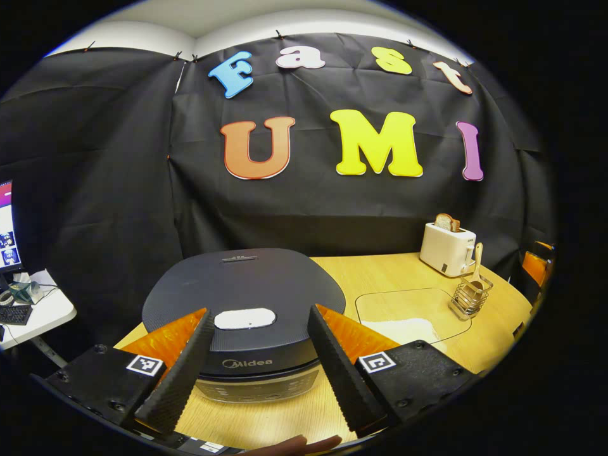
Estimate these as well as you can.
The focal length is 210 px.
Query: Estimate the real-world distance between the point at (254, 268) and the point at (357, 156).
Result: 613 mm.
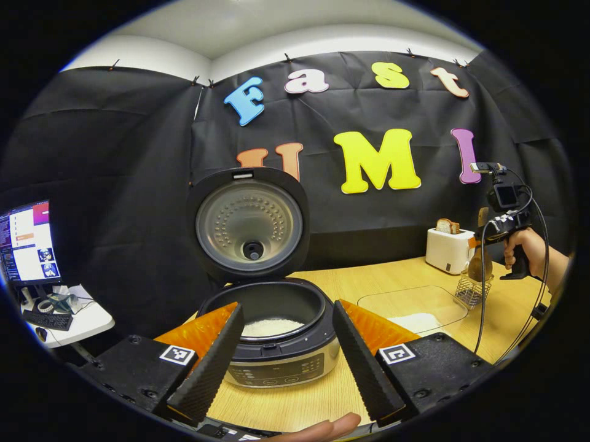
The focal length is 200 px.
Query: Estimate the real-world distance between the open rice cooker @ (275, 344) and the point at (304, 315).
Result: 150 mm.
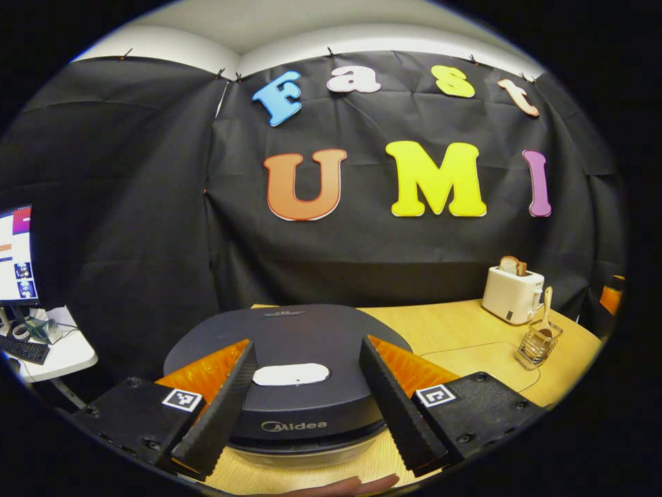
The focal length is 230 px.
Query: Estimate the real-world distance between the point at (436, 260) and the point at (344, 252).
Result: 312 mm.
